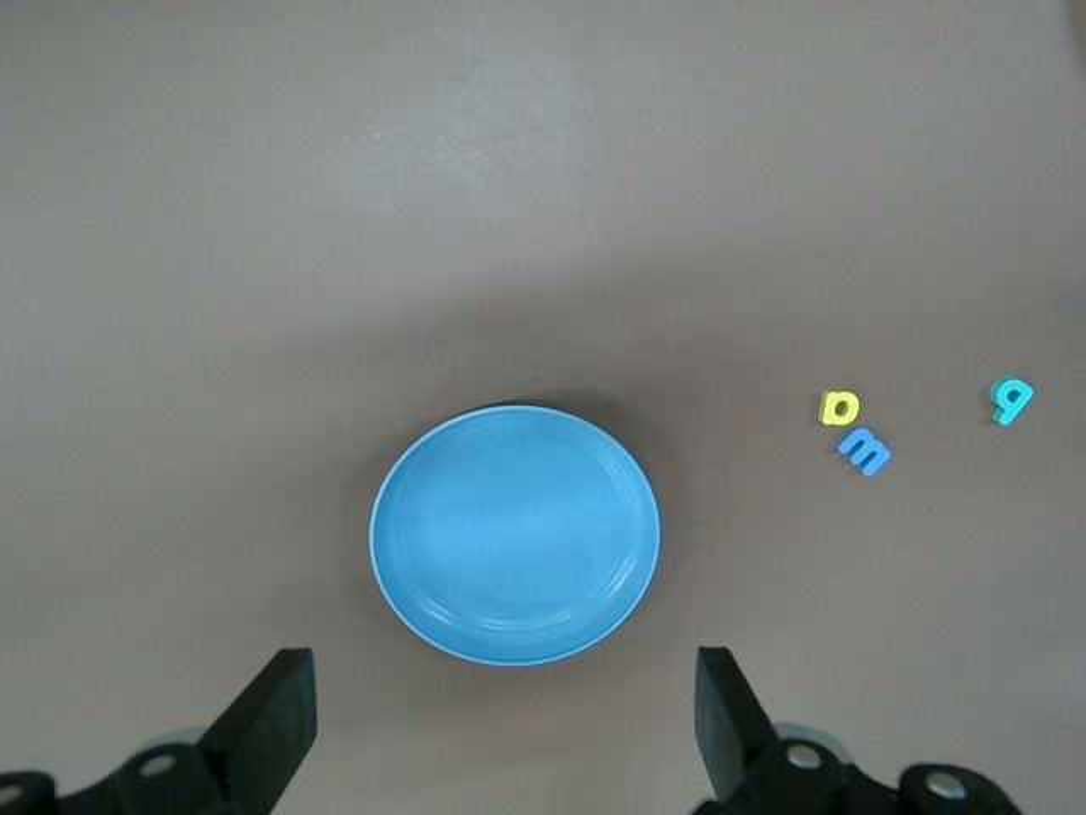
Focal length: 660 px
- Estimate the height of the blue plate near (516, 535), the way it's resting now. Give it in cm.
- Roughly 2.0 cm
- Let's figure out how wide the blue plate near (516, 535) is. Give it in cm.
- Roughly 19.7 cm
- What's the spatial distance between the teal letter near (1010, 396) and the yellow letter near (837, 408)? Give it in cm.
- Roughly 12.9 cm
